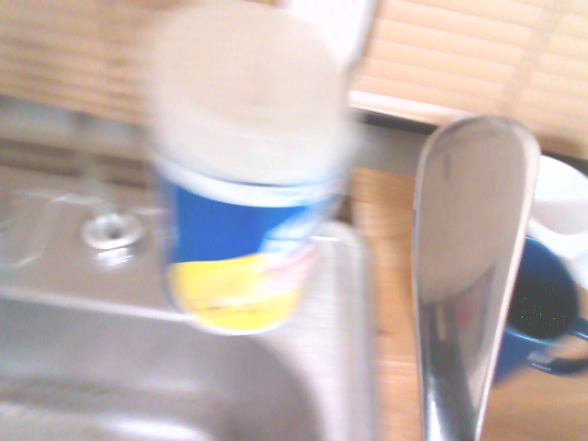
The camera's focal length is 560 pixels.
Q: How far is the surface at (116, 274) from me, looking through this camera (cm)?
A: Roughly 42.2 centimetres from the viewpoint.
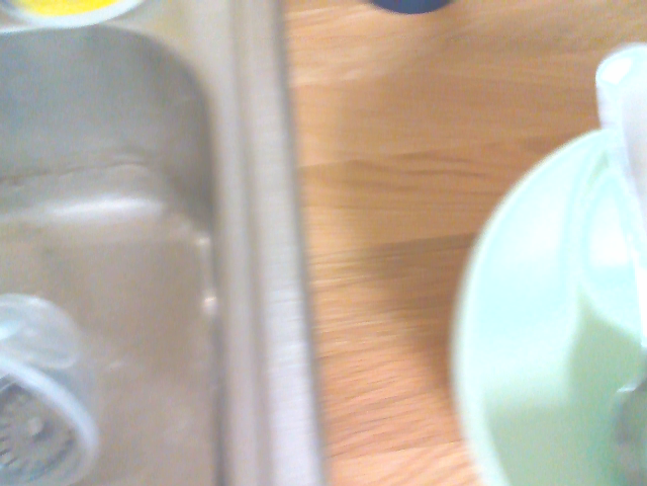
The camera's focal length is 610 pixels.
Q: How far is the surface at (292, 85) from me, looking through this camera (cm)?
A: Roughly 34.9 centimetres from the viewpoint.
